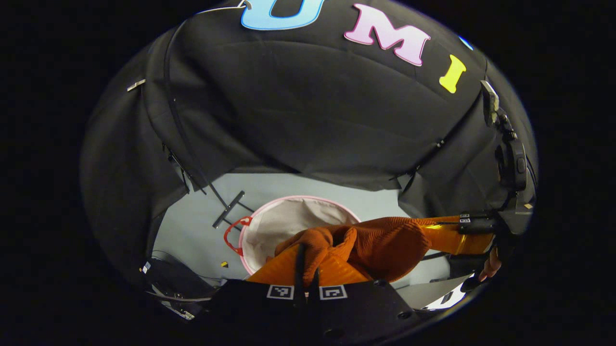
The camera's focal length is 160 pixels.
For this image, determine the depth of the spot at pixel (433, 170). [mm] Approximately 590 mm.
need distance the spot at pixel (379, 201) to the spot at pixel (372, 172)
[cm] Approximately 33.8 cm.
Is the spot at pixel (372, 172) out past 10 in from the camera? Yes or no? Yes.
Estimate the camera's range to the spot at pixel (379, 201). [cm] Approximately 97.9 cm.
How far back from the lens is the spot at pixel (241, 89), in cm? Approximately 48.5 cm.
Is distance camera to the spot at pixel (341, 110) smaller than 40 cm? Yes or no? No.
